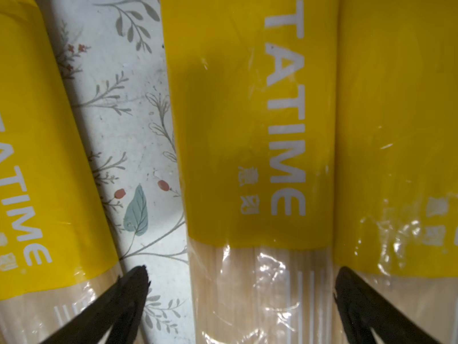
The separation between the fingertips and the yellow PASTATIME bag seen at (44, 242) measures 110 millimetres.
